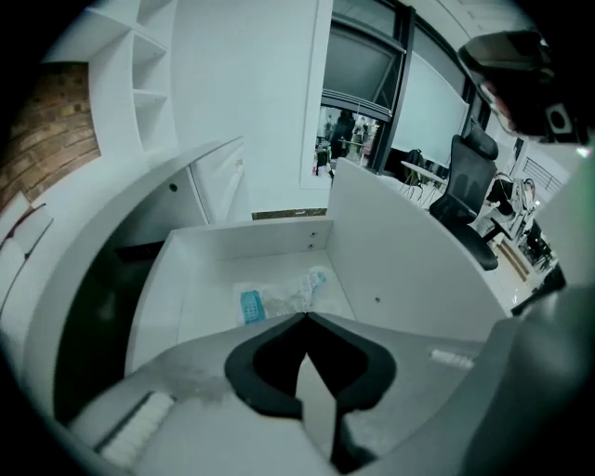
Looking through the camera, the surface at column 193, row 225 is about 209 mm away.
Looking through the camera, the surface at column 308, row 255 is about 286 mm away.
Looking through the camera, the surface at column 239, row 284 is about 222 mm away.
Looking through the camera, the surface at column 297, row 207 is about 1302 mm away.
